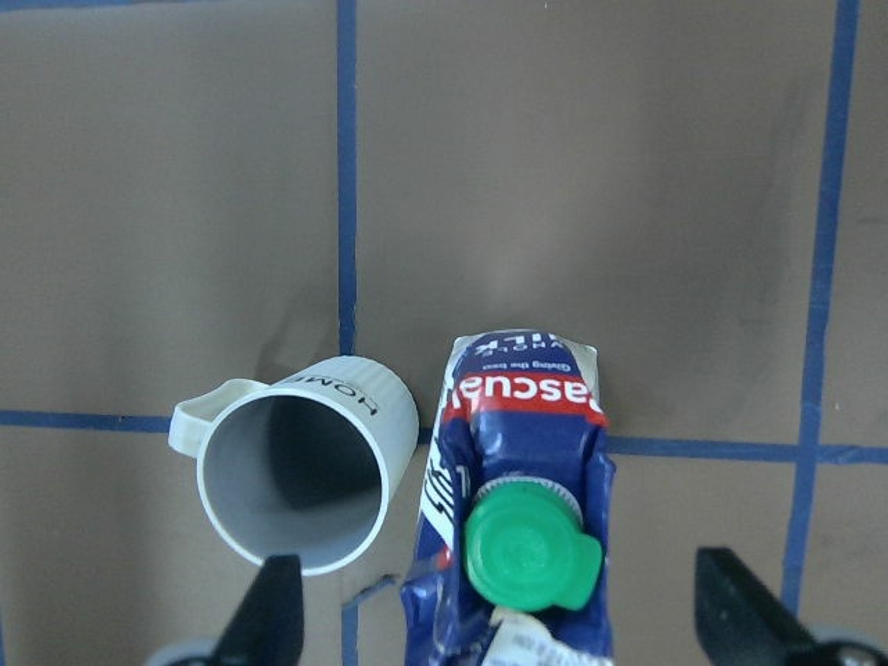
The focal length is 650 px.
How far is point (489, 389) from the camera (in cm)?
19.2
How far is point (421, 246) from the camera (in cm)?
34.6
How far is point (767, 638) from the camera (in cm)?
11.2
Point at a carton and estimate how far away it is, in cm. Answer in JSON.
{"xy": [521, 515], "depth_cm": 16.5}
